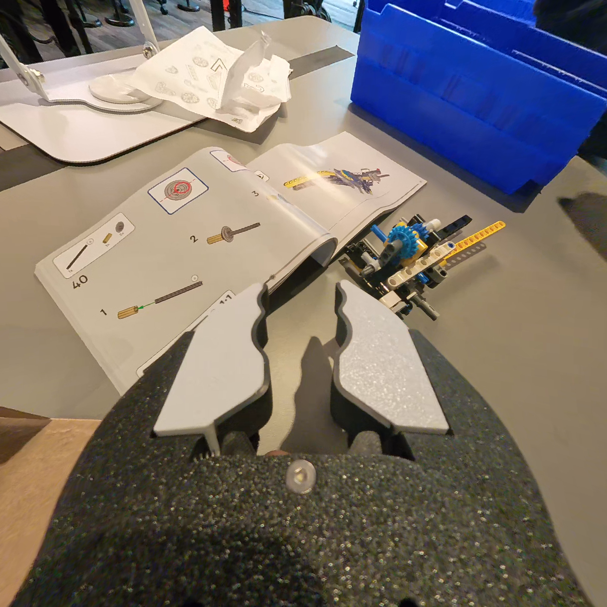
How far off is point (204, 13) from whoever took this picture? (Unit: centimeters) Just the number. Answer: 289.8
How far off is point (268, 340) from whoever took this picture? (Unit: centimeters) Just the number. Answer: 17.3
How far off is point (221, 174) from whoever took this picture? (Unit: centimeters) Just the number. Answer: 19.1
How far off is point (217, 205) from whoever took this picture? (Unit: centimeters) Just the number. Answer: 18.1
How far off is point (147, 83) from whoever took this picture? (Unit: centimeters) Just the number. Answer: 27.6
